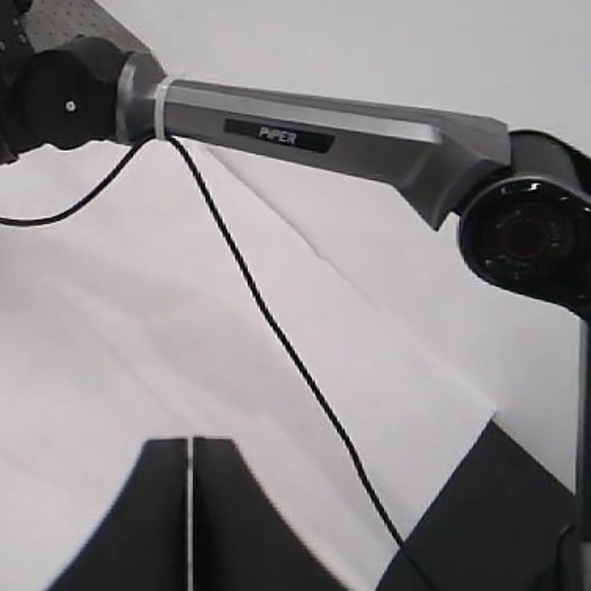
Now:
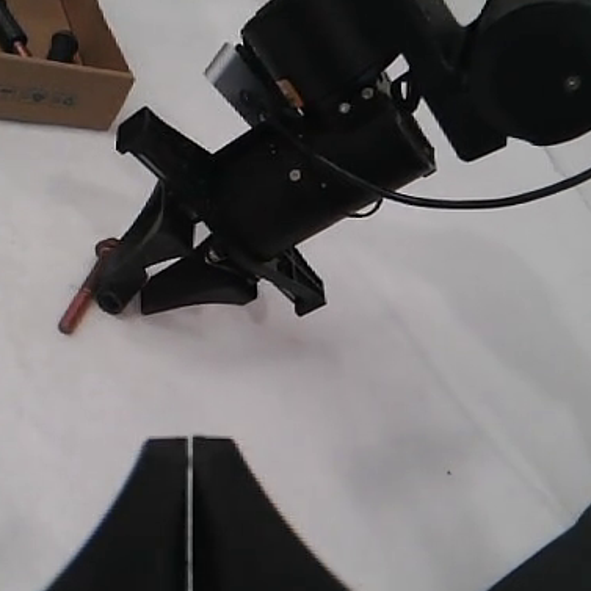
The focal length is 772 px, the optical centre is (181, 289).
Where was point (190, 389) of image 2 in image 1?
[0, 568]
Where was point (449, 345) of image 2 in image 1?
[243, 448]
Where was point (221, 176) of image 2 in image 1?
moved
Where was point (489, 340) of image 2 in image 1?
[279, 433]
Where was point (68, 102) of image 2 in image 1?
out of view
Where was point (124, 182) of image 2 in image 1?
out of view
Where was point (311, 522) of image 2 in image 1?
out of view
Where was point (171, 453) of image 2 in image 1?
on the gripper
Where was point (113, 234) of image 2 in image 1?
out of view
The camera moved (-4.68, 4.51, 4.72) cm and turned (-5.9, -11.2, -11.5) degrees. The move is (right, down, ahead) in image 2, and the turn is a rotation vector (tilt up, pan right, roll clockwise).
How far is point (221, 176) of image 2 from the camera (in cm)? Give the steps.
Match in image 1: it moved, so can't triangulate
Estimated depth ≈ 38.8 cm
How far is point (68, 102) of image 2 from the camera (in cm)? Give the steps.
Match in image 1: out of view, so can't triangulate
Estimated depth ≈ 51.3 cm
